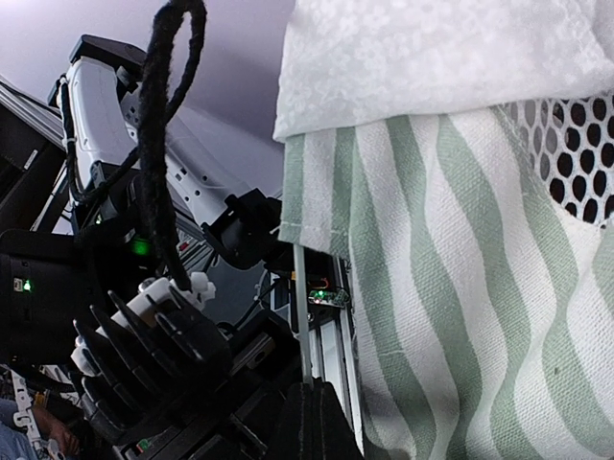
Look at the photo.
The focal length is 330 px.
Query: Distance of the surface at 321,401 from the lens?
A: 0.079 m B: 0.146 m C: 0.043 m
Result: A
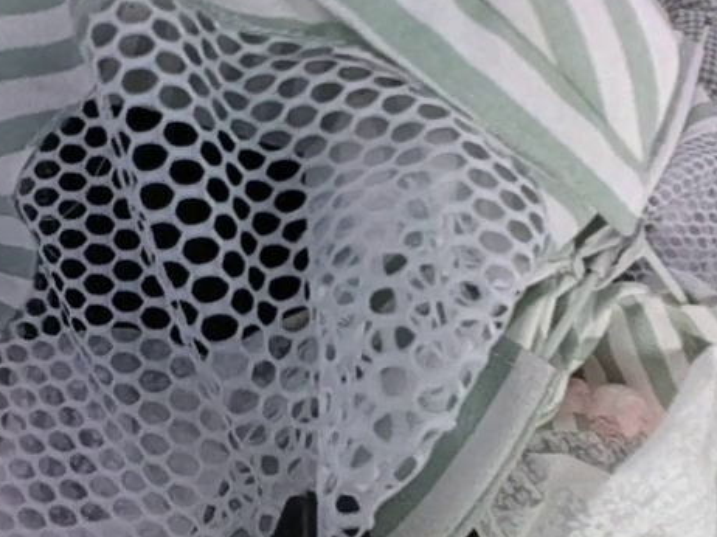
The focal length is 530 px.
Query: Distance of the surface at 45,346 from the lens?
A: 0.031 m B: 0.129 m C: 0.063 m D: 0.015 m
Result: B
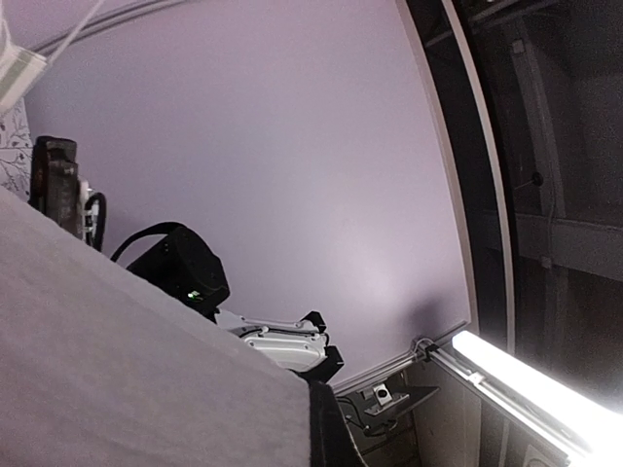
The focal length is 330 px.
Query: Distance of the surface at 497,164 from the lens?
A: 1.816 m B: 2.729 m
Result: A
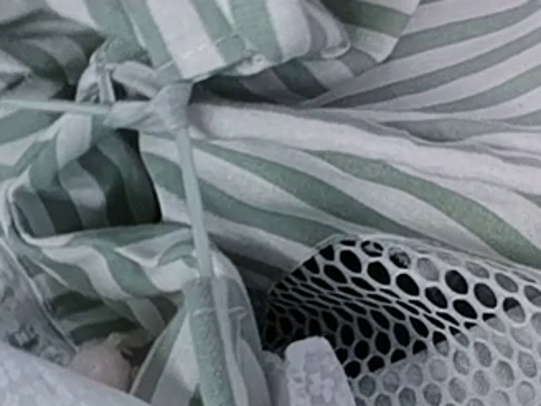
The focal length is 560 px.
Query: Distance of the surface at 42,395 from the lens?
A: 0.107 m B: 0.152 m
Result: A
